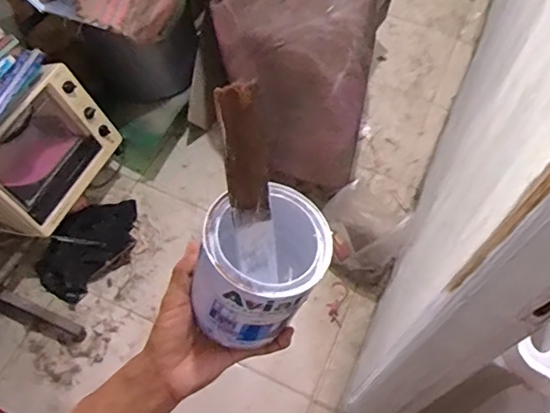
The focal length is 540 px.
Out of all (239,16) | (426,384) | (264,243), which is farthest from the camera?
(239,16)

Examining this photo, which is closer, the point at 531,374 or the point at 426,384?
the point at 531,374

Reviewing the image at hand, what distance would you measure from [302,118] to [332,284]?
1.757 feet

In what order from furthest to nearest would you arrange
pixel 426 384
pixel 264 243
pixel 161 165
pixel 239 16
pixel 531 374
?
pixel 161 165 > pixel 239 16 > pixel 426 384 > pixel 531 374 > pixel 264 243

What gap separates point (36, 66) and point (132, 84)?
1.433 ft

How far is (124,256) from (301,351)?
2.083 ft

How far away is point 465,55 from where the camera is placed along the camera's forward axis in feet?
7.608

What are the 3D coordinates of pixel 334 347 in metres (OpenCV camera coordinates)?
(0.180, 0.426, 1.650)

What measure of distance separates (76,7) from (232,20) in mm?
448

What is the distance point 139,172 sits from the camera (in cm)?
195.3

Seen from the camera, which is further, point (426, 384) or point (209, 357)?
point (426, 384)

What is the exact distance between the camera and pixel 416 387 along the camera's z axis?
1.051 m

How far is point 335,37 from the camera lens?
66.30 inches

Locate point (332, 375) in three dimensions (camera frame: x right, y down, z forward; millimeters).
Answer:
(167, 495, 1595)

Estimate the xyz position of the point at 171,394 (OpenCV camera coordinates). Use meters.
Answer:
(-0.093, 0.169, 0.491)

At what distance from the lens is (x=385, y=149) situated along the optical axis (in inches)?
81.20

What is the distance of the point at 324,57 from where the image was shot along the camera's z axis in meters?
1.675

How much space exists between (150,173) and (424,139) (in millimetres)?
1030

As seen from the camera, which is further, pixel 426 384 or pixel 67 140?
pixel 67 140

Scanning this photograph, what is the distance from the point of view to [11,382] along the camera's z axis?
1.543 metres

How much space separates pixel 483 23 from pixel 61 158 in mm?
1878

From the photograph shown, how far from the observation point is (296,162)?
166.5cm

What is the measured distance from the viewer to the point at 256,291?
41.9 centimetres
